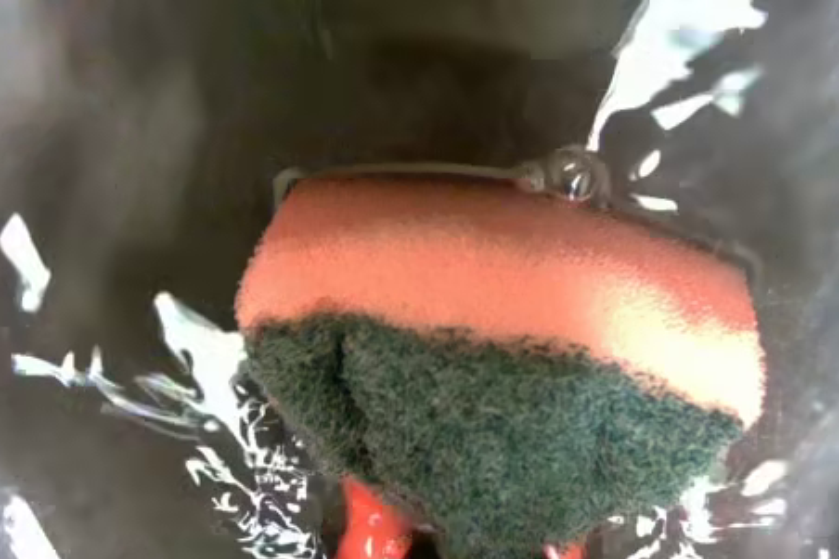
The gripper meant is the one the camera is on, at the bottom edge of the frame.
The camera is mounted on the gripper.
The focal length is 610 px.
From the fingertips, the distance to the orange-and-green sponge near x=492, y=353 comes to 39 mm.
